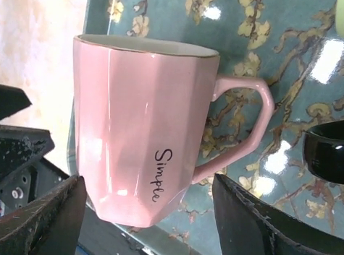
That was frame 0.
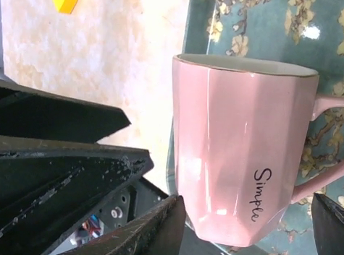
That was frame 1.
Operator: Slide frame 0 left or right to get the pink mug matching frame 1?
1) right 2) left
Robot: 1
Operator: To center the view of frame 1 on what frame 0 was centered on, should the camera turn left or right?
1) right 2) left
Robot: 1
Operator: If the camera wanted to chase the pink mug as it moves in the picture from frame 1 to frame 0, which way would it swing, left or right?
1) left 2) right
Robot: 1
